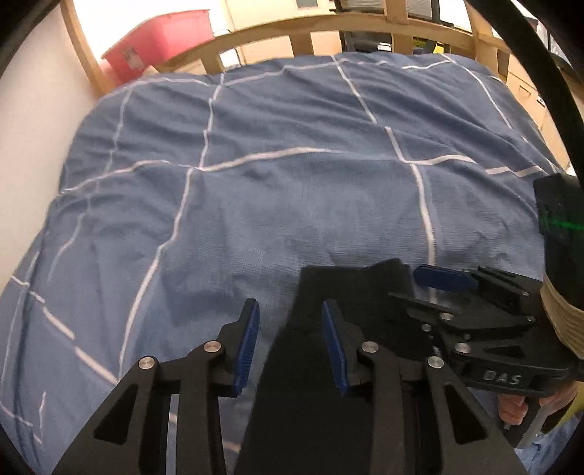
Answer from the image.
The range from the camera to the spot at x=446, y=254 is 17.3 cm.
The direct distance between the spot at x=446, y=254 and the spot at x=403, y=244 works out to 4.6 cm.
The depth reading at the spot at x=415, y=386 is 6.2 cm.
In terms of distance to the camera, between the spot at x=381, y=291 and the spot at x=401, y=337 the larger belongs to the spot at x=381, y=291.
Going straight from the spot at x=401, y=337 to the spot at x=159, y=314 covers 22.4 cm.
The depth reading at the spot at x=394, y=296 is 12.9 cm.
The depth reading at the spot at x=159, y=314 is 20.1 cm.
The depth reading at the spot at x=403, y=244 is 19.0 cm.
